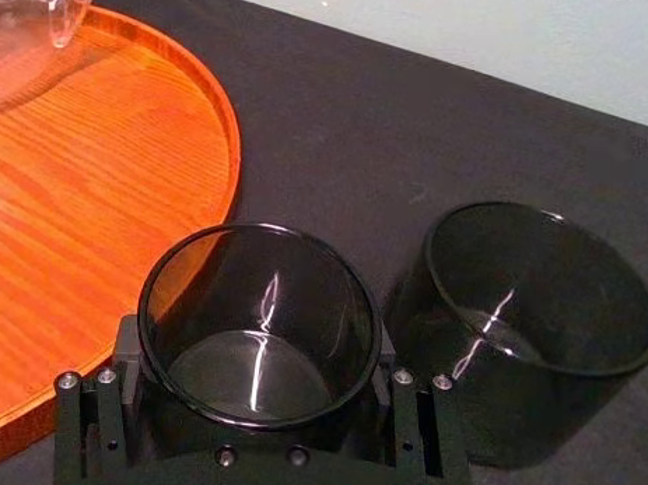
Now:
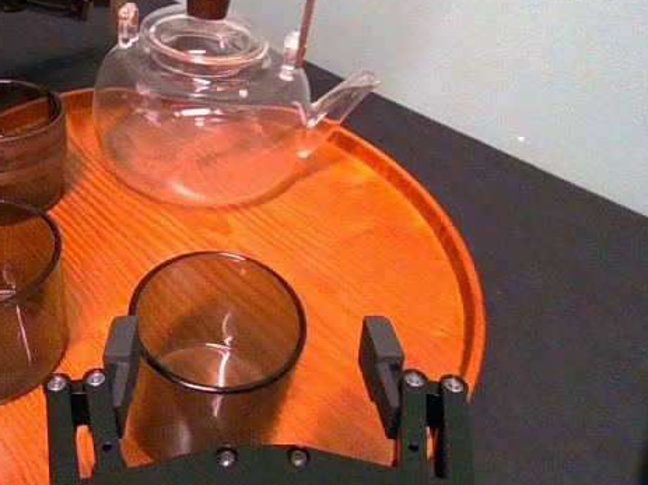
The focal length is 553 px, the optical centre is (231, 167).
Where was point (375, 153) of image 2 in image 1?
[155, 34]
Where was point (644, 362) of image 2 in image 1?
[415, 197]
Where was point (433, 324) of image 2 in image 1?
[194, 197]
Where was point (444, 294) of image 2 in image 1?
[212, 165]
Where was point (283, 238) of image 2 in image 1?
[37, 136]
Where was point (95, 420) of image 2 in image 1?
on the gripper
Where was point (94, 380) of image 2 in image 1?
on the gripper
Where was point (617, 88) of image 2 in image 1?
out of view
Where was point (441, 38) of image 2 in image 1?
out of view
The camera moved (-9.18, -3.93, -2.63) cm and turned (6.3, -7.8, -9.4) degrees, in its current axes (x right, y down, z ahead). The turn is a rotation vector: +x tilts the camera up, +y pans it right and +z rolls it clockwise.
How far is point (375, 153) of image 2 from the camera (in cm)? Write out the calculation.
Same point in image 1: (155, 34)
Lens distortion: small
Without the rotation = (155, 34) rotated by (-6.3, 7.8, 9.4) degrees = (248, 93)
Disparity in x = 248 − 375 = -127 px
Pixels from centre = 248 − 231 = 17 px
Depth = (focal length × move right − pixels from centre × move ahead) ÷ disparity = (553 × (-9.18) − 17 × (-2.63)) ÷ (-127) = (-5076.54 − (-44.71)) ÷ (-127) = -5031.83 ÷ (-127) = 39.6 cm
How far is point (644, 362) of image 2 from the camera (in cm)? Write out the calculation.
Same point in image 1: (415, 197)
Lens distortion: small
Without the rotation = (415, 197) rotated by (-6.3, 7.8, 9.4) degrees = (493, 300)
Disparity in x = 493 − 644 = -151 px
Pixels from centre = 493 − 231 = 262 px
Depth = (focal length × move right − pixels from centre × move ahead) ÷ disparity = (553 × (-9.18) − 262 × (-2.63)) ÷ (-151) = (-5076.54 − (-689.06)) ÷ (-151) = -4387.48 ÷ (-151) = 29.1 cm
